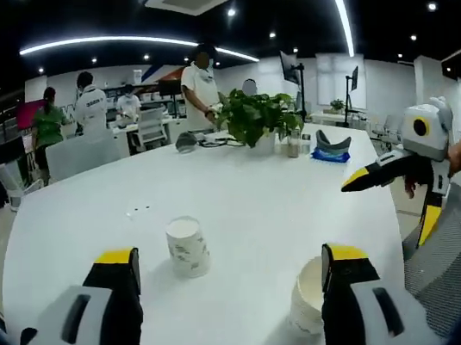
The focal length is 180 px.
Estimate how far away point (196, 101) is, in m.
1.56
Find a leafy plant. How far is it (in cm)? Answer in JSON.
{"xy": [251, 116], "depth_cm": 70.0}
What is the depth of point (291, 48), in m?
4.70
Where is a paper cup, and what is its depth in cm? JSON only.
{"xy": [189, 253], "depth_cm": 23.5}
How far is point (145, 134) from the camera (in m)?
2.71
